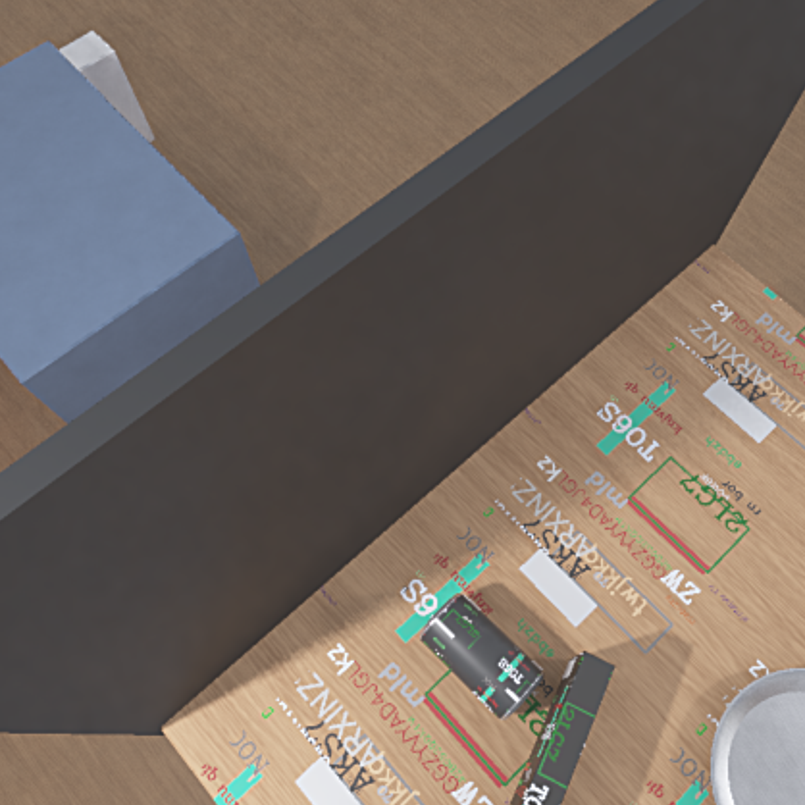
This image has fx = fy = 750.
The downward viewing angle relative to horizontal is 65 degrees.
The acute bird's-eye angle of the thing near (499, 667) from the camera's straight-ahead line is 40 degrees.
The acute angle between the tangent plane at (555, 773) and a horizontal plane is 0 degrees.
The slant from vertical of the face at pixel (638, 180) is 0 degrees.
